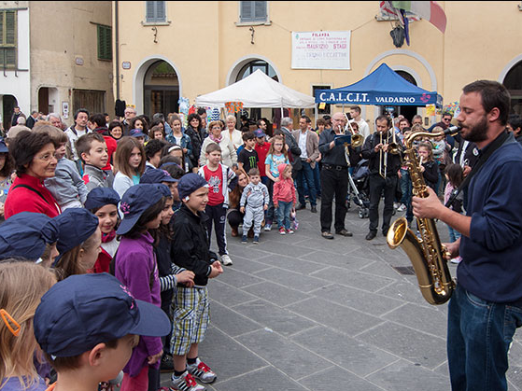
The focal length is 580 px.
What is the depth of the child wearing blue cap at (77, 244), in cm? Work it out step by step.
Edge pixels: (76, 207), (76, 274)
Actual size ≈ 33.9 cm
Size in pixels = 274 - 207 = 67 px
Depth = focal length * actual size / size in pixels = 580 * 33.9 / 67 = 293.5 cm
